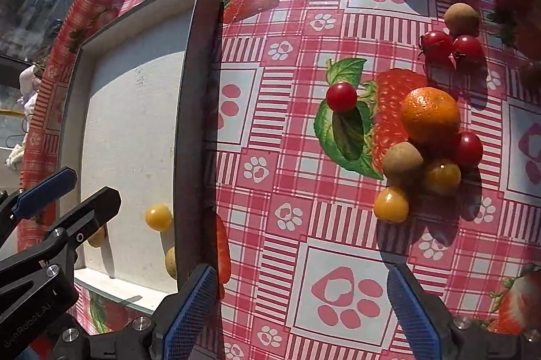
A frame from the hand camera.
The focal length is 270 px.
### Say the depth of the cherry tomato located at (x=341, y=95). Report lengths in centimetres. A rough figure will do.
16 cm.

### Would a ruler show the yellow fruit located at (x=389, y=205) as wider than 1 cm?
Yes.

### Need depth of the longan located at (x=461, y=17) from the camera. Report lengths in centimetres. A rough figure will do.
13 cm.

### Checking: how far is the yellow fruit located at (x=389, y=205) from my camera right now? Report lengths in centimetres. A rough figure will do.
15 cm.

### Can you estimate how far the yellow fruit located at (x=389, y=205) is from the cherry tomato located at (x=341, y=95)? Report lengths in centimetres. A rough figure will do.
7 cm.

